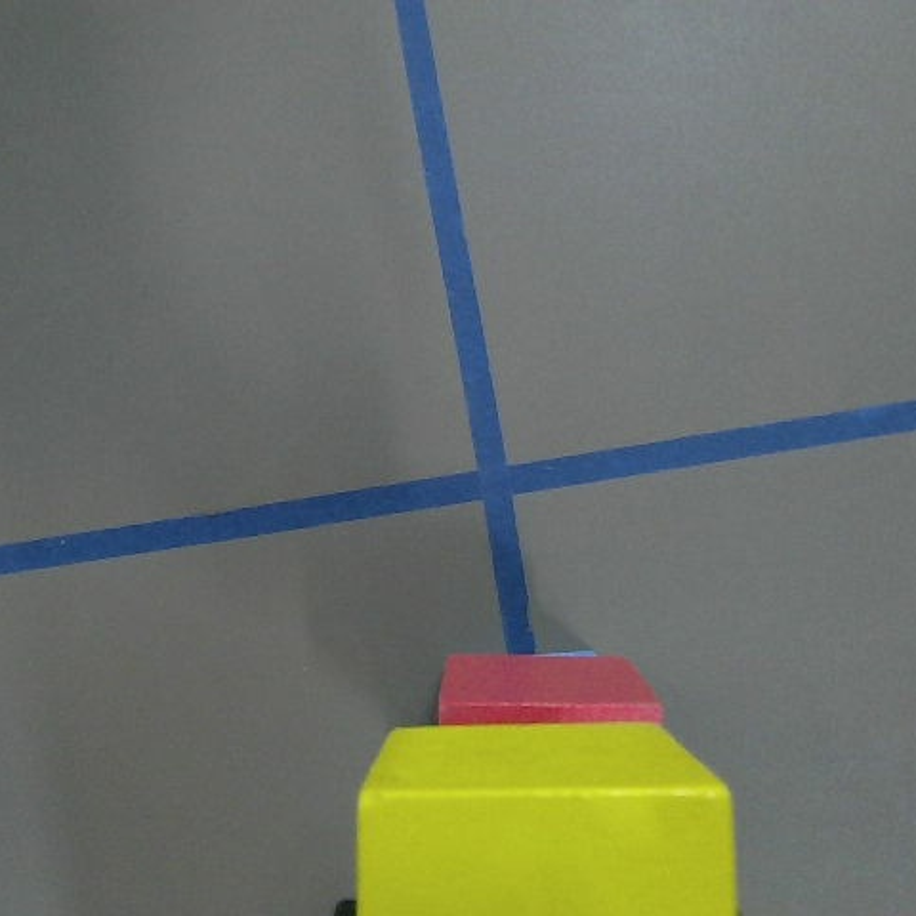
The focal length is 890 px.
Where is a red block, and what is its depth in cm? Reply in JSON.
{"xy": [617, 687], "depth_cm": 22.0}
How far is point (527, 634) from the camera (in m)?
0.30
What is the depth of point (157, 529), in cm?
30.0
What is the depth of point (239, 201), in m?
0.30
